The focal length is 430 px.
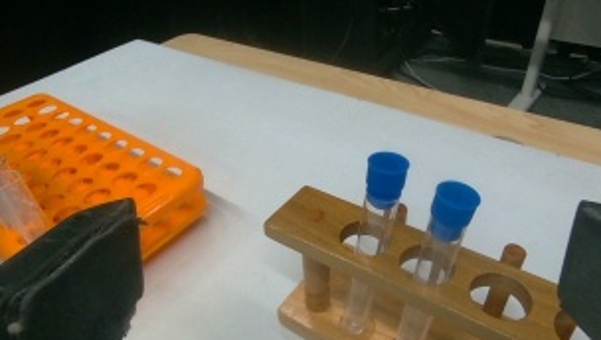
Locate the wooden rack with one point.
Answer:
[439,319]

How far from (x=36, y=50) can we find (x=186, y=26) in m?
0.594

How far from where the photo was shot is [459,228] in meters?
0.157

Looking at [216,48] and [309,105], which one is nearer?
[309,105]

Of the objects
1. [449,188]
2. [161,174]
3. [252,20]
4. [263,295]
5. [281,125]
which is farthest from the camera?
[252,20]

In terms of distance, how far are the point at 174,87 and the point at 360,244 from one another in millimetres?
408

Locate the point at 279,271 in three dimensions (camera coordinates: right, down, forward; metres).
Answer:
(-0.014, 0.069, 0.288)

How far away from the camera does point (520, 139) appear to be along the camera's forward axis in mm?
426

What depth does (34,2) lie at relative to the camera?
1100 mm

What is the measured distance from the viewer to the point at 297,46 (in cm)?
171.7

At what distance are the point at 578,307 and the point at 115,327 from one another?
8.5 centimetres

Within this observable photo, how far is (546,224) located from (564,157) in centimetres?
9.4

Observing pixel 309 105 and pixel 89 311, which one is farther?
pixel 309 105

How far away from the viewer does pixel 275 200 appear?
0.348 m

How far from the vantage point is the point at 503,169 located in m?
0.358

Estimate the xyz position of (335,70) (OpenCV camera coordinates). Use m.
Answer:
(0.047, -0.134, 0.586)

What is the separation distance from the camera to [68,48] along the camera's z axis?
3.963 feet

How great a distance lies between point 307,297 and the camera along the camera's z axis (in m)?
0.239
